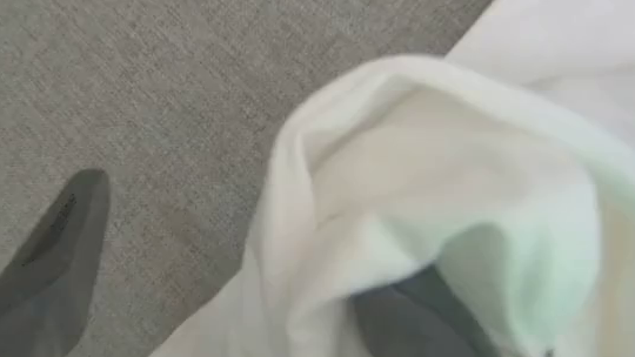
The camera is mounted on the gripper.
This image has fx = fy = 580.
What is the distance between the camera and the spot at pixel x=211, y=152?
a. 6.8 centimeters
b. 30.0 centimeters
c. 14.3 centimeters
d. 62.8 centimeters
c
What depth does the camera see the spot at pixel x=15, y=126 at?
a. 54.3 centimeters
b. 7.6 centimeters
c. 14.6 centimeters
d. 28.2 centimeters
c
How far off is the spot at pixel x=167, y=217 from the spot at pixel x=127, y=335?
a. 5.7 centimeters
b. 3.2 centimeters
b
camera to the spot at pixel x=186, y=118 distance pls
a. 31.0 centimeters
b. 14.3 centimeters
b
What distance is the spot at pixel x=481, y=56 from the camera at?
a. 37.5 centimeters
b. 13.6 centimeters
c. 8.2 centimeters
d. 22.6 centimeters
b
